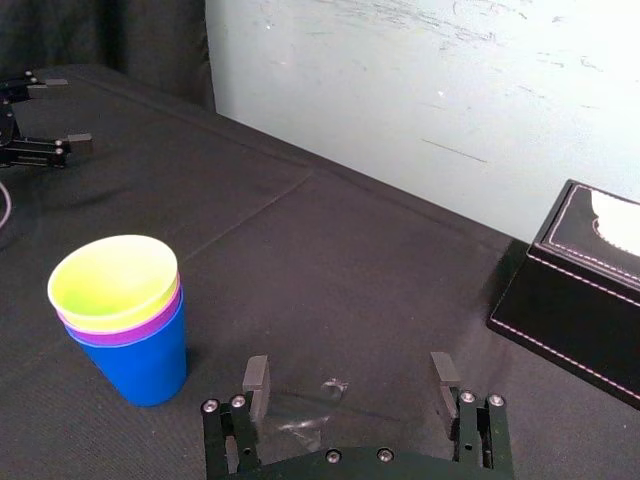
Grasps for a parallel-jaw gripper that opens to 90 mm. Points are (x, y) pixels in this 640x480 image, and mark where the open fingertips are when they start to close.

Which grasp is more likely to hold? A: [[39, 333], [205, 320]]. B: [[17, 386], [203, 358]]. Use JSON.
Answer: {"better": "A", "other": "slips"}

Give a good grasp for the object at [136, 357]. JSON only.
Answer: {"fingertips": [[44, 339], [199, 283]]}

